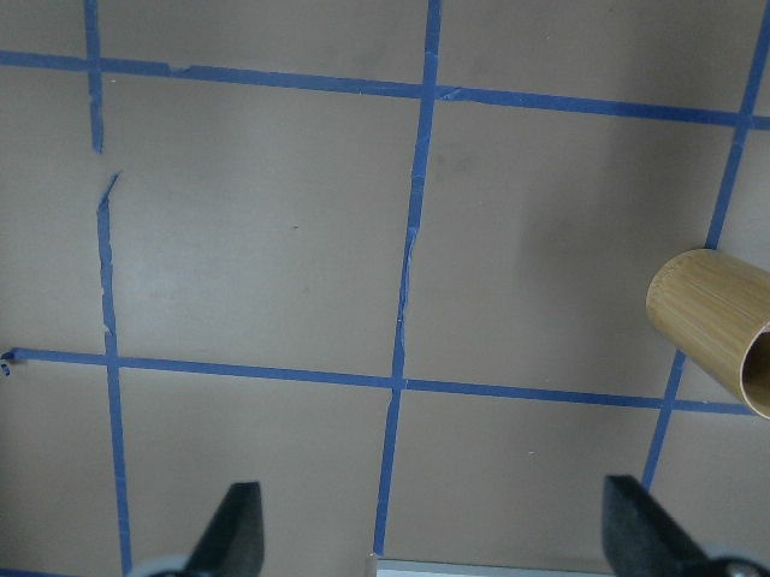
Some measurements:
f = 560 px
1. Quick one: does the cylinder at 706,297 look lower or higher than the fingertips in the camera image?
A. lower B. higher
B
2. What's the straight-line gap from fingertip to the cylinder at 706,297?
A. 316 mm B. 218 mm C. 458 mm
A
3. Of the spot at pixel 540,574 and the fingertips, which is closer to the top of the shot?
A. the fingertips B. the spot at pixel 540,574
A
